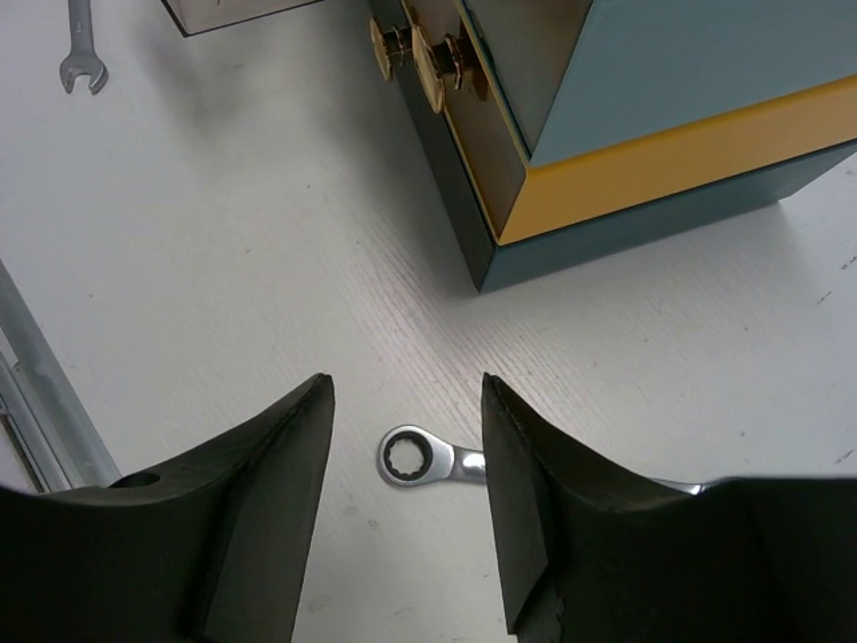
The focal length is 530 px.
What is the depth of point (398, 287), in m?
0.341
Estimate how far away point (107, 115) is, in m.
0.363
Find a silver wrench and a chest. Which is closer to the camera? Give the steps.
Silver wrench: at (429, 460), depth ~ 31.2 cm
Chest: at (668, 82), depth ~ 16.7 cm
Compare the depths: 16.7 < 31.2
Closer: chest
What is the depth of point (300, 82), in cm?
37.5
